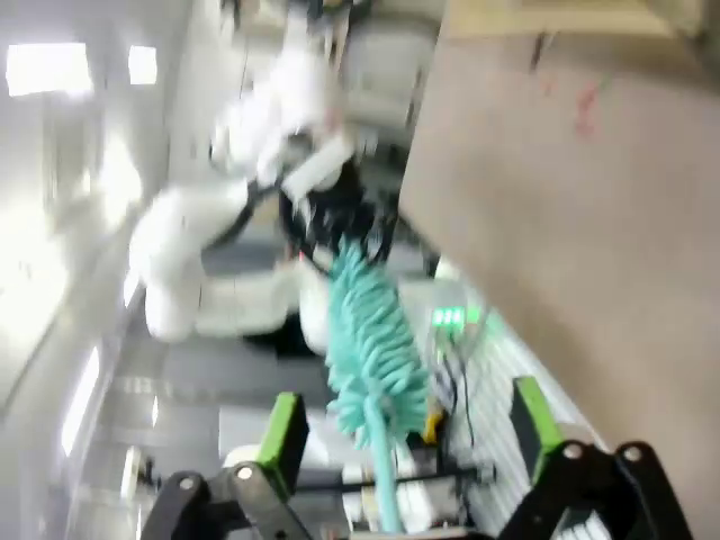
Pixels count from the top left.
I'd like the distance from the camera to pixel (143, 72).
Roughly 335.3 centimeters from the viewpoint.

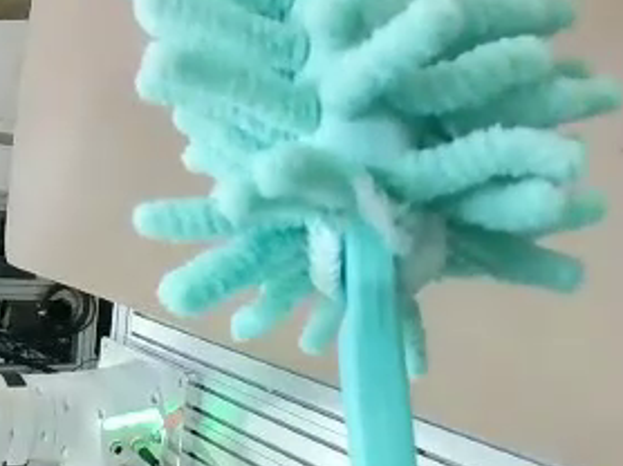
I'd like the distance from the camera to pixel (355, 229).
Roughly 13.0 centimeters from the viewpoint.

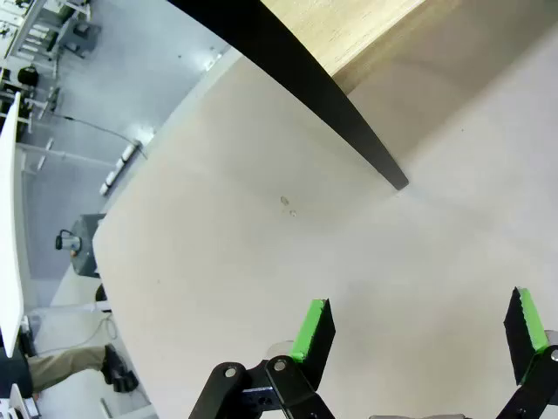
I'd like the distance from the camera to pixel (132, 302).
Roughly 24.4 centimeters from the viewpoint.

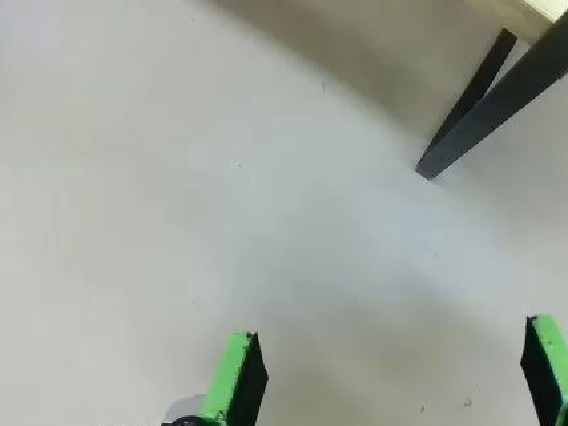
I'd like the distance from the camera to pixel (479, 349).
Roughly 23.5 centimeters from the viewpoint.

